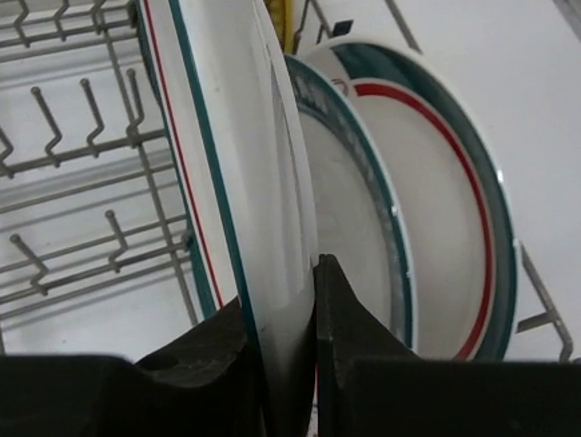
**Distance of point x=23, y=108 from the lens?**
I'd estimate 390mm.

**Which lies at the greater depth: point x=540, y=287 or point x=410, y=283?**
Point x=540, y=287, it's more distant.

**Report the depth value at point x=218, y=112.**
The depth is 82mm.

**Out of point x=235, y=98 and point x=102, y=116, which one is the farther away?**
Point x=102, y=116 lies farther out.

**Tell me the distance from the viewpoint to point x=570, y=297.**
About 410mm from the camera.

